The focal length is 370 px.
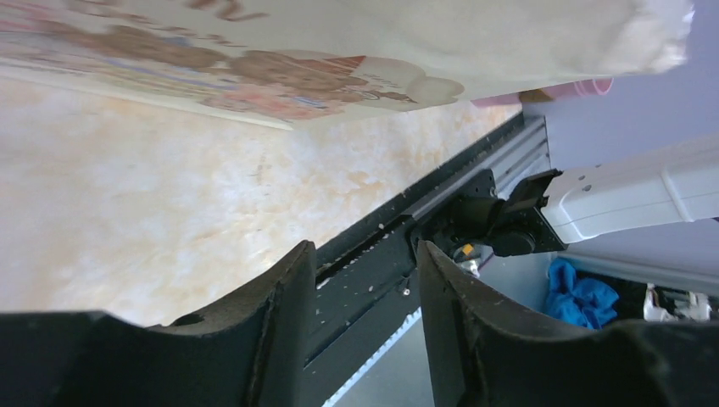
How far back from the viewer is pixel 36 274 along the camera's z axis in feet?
0.727

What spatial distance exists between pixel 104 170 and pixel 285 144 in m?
0.138

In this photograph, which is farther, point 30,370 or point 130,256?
point 130,256

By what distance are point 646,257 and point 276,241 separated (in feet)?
2.215

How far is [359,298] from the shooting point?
399mm

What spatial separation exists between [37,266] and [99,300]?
41 mm

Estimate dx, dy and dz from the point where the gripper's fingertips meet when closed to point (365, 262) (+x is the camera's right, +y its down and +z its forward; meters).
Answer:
(0.000, 0.045, 0.253)

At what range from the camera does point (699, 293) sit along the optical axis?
23.78 inches

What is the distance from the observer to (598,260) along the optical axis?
2.306ft

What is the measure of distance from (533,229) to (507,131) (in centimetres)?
26.7

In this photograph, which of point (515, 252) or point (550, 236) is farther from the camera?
point (515, 252)

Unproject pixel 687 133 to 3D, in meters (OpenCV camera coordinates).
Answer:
(0.480, -0.104, 0.540)

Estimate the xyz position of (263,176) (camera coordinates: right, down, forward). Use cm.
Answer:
(-8.8, -2.3, 31.7)

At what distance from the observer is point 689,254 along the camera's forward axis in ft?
1.990

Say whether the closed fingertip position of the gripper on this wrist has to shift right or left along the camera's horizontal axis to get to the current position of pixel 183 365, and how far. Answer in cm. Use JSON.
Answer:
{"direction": "left", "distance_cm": 2.4}

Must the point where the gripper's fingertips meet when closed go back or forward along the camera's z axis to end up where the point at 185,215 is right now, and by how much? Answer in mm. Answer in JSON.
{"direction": "forward", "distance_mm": 127}

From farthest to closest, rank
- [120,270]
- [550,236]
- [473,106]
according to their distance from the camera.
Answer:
[473,106] > [550,236] > [120,270]

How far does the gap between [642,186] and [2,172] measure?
1.457 feet

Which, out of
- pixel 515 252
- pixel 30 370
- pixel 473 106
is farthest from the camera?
pixel 473 106

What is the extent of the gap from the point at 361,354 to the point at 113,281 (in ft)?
0.838

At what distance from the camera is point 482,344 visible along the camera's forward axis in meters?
0.067

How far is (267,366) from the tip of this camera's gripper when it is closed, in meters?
0.075

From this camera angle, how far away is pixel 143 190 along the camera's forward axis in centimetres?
25.7

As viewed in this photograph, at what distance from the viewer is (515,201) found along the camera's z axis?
40.6 cm

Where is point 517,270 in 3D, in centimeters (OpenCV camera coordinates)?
(26.7, 11.8, 64.1)

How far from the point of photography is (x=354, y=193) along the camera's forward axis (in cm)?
38.7

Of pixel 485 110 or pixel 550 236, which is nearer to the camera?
pixel 550 236
